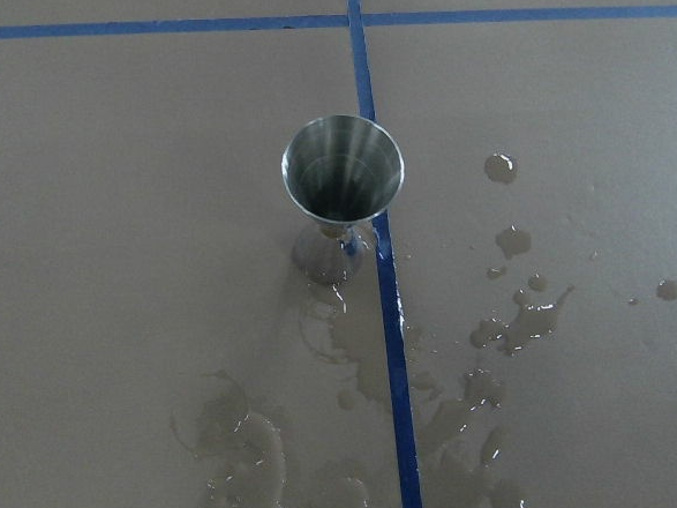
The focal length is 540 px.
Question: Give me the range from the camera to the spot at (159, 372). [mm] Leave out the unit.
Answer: 295

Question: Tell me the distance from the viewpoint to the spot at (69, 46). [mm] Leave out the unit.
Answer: 350

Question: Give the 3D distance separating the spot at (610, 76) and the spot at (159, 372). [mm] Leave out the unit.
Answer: 351

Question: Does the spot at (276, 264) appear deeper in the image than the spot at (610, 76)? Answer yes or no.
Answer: no

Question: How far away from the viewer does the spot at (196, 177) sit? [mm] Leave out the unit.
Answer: 329

